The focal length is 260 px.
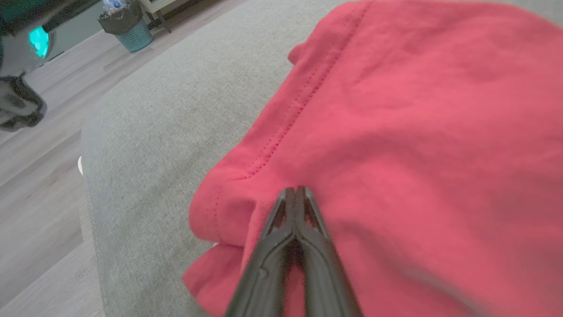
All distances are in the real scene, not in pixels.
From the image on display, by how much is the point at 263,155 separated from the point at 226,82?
0.16 m

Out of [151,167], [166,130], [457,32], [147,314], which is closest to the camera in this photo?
[457,32]

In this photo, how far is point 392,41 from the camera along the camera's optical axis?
111mm

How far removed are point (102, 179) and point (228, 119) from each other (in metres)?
0.13

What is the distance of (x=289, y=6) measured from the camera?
324 mm

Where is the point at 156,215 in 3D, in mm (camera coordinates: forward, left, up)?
(170, 82, -37)

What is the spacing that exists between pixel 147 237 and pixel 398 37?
17.7 cm

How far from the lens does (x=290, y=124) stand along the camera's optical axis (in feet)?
0.37

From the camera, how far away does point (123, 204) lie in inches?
7.66

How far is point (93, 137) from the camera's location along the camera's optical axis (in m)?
0.28

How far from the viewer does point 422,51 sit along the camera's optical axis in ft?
0.34

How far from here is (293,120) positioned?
0.11m

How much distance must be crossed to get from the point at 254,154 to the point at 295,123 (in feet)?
0.07

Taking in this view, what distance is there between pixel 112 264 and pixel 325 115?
16.4cm

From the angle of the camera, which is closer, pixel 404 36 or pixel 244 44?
pixel 404 36

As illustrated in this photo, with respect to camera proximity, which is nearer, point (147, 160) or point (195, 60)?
point (147, 160)

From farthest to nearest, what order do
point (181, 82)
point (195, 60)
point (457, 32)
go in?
point (195, 60) > point (181, 82) > point (457, 32)

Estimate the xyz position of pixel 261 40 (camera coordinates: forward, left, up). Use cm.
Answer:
(27.8, 2.1, 12.4)

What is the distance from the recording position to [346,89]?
108 mm

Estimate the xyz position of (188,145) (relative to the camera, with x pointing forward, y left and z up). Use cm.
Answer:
(20.2, 7.1, 1.0)

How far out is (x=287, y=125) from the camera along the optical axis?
0.11m
